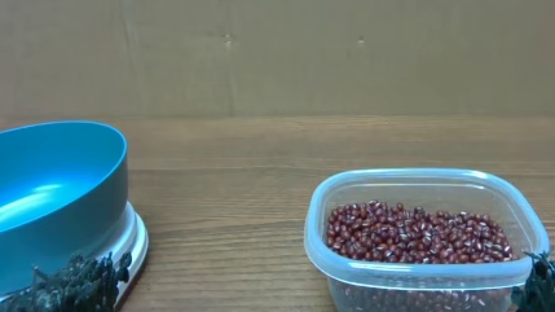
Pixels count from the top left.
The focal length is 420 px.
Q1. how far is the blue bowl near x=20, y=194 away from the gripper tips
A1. 389 millimetres from the fingertips.

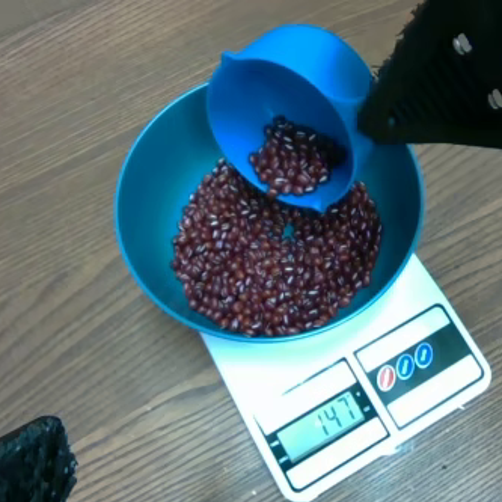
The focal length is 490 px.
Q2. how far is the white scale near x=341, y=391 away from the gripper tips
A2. 217 millimetres from the fingertips.

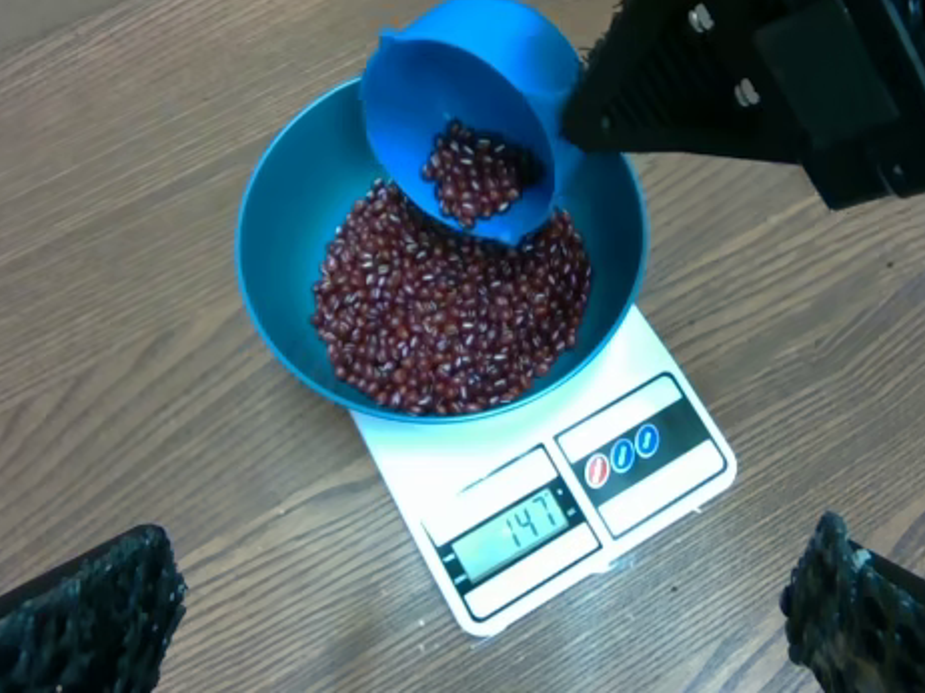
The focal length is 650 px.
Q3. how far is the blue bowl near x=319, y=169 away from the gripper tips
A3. 251 millimetres from the fingertips.

